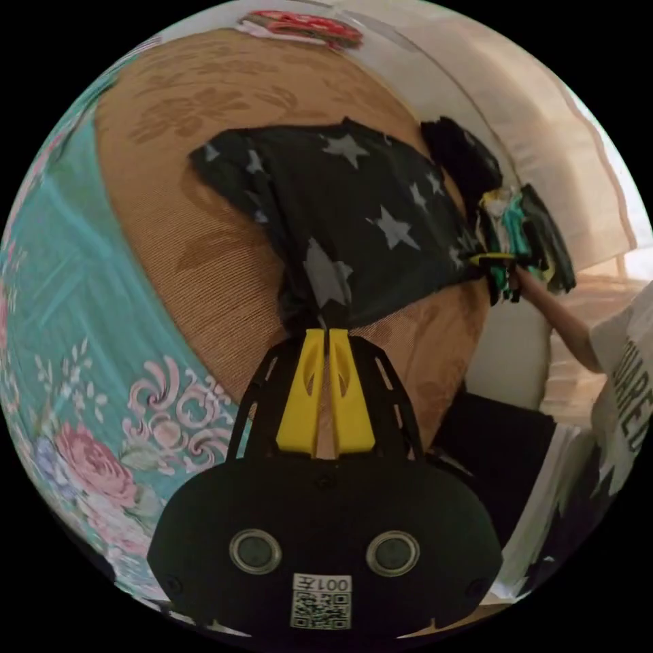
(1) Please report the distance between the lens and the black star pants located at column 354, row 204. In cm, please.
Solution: 21.1
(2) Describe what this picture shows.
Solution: A fisheye view shows a black gripper with yellow fingers at a dark star-patterned cloth on a brown floral surface, with teal floral fabric on the left and a person's arm reaching in from the right toward a second gripper.
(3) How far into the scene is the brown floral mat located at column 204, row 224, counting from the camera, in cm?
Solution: 14.3
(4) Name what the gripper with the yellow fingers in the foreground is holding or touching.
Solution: dark fabric with grey stars
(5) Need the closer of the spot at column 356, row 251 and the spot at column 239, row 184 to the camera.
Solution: spot at column 239, row 184
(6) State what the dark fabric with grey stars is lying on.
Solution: a brown floral-patterned surface
